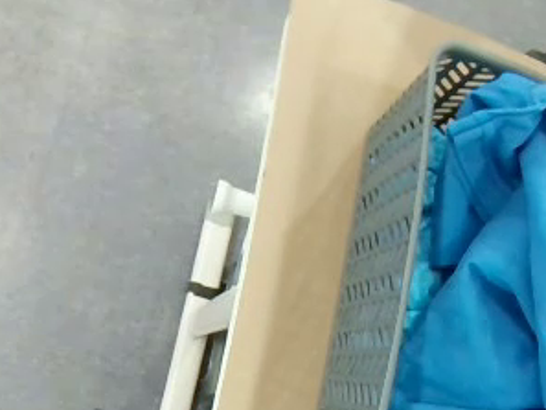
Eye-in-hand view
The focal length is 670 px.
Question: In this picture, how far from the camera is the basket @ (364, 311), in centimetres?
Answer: The camera is 42.8 cm from the basket @ (364, 311).

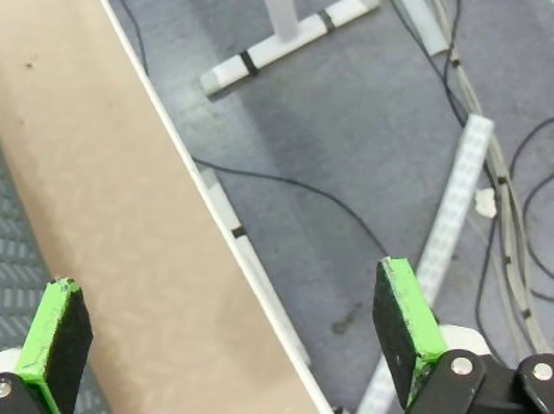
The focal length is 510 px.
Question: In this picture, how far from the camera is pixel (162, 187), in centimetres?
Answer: The camera is 30.6 cm from pixel (162, 187).

